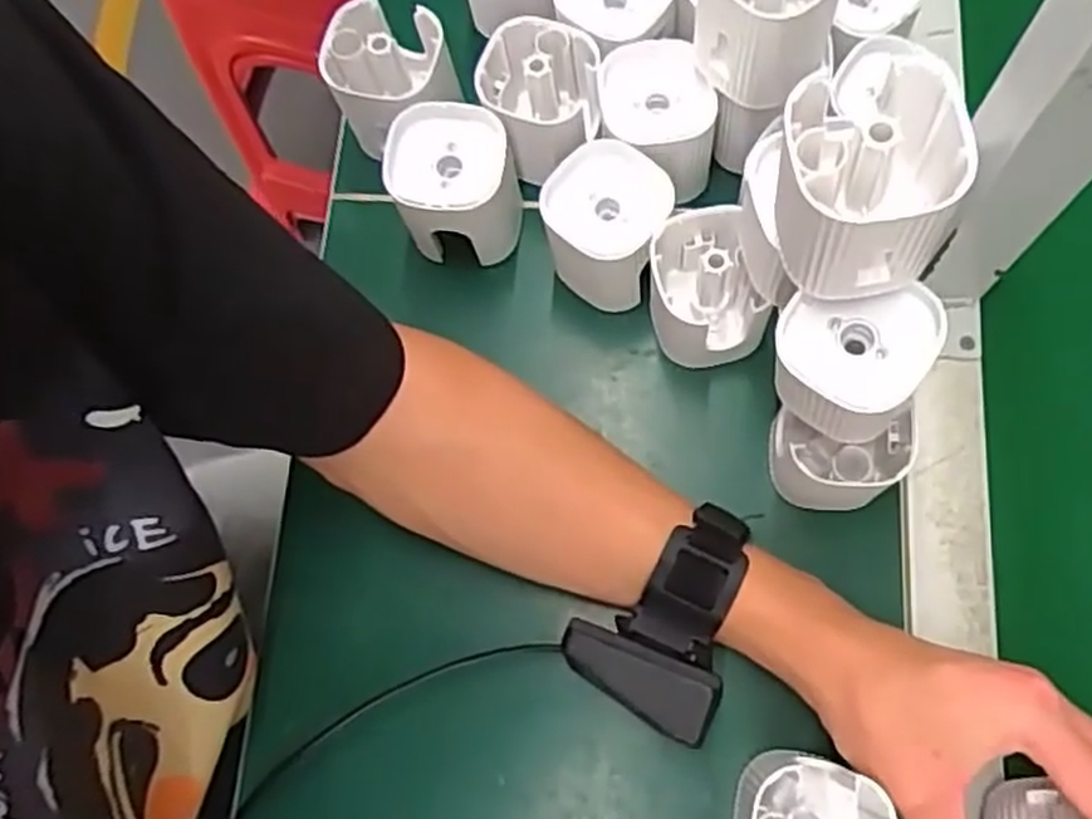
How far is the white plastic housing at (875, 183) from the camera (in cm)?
29.9
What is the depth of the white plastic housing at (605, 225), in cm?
43.3
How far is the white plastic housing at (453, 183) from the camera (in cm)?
44.2
